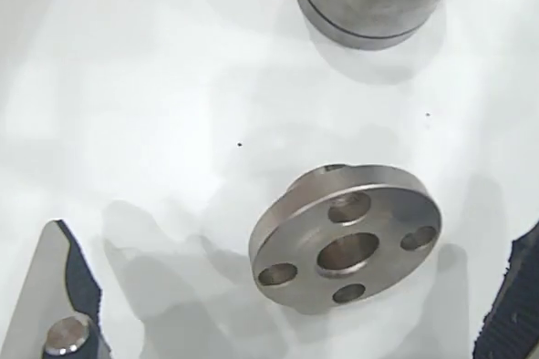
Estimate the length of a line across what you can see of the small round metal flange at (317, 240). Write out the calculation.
Real span ≈ 4.9 cm
Edge pixels: (251, 263), (434, 202)
Apparent span = √((434 - 251)² + (263 - 202)²) = 193 px
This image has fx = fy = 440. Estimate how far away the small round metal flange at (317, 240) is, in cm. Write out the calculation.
Distance from the camera = focal length · real span / apparent span = 440 · 4.9 / 193 = 11.2 cm
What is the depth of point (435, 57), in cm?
15.7
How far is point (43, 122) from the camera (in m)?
0.14
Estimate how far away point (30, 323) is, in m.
0.09
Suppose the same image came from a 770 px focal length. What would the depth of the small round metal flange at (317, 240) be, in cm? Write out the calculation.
Distance from the camera = focal length · real span / apparent span = 770 · 4.9 / 193 = 19.5 cm
